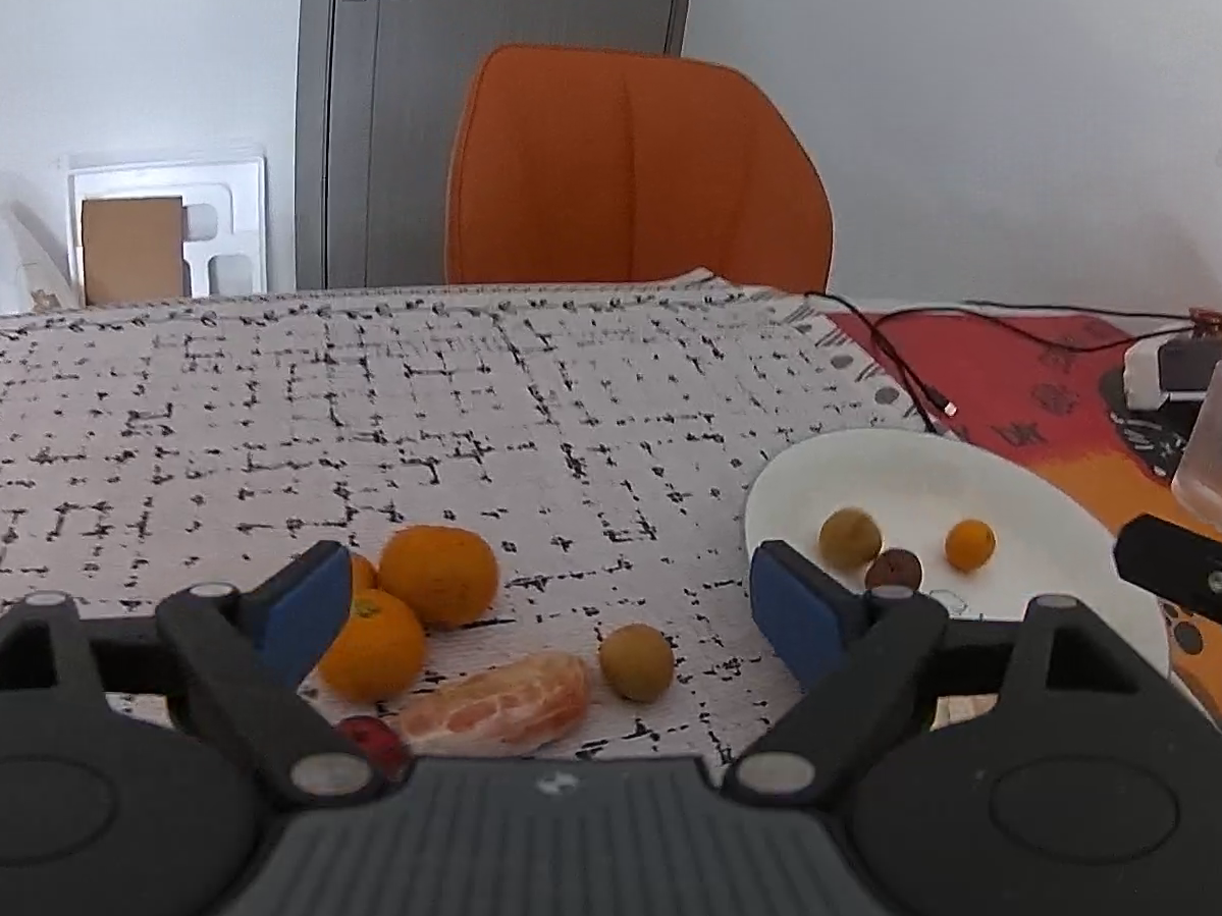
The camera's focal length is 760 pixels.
Edge to edge, the small yellow-brown fruit spans 2.7 cm.
Between the patterned cloth and the orange chair, the object deeper in the scene is the orange chair.
